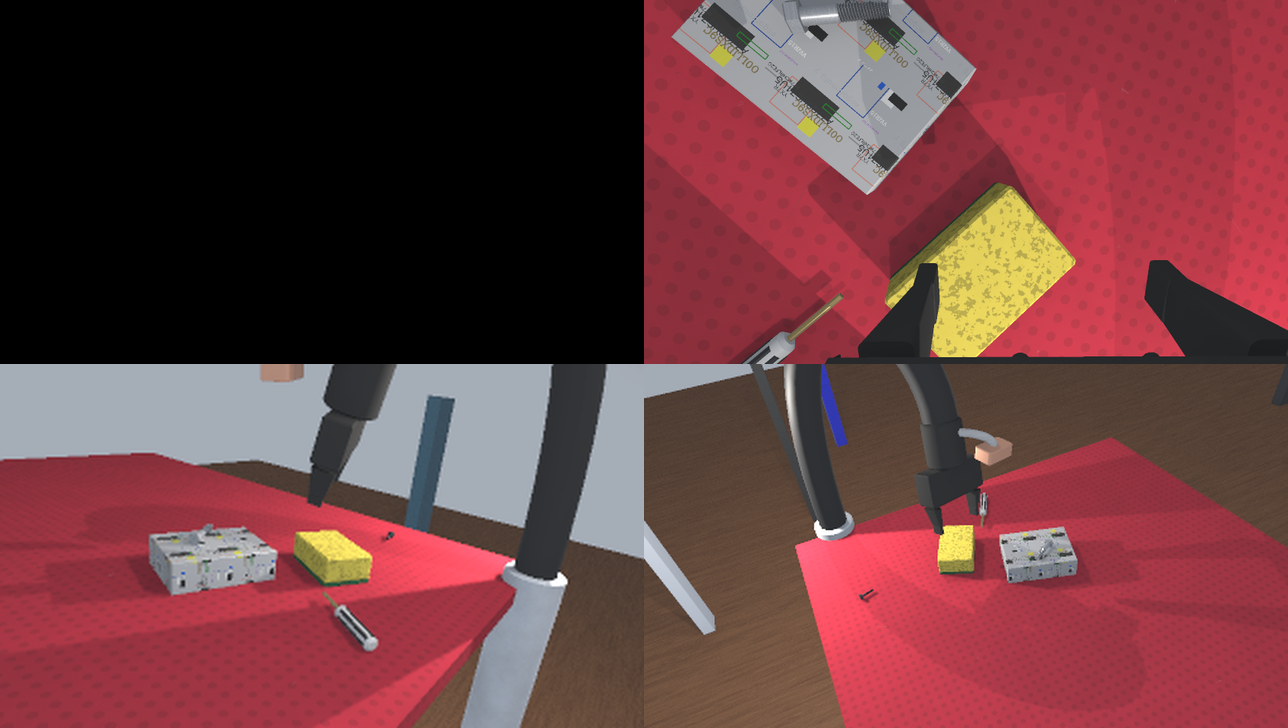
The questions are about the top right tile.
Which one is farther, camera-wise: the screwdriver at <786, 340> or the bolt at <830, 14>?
From the camera's viewpoint, the farther of the screwdriver at <786, 340> and the bolt at <830, 14> is the screwdriver.
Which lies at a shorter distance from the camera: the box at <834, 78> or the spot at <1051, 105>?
When the box at <834, 78> and the spot at <1051, 105> are compared by distance to the camera, the closer is the box at <834, 78>.
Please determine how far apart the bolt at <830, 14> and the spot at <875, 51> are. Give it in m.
Straight-line distance, the bolt at <830, 14> to the spot at <875, 51>: 0.030 m.
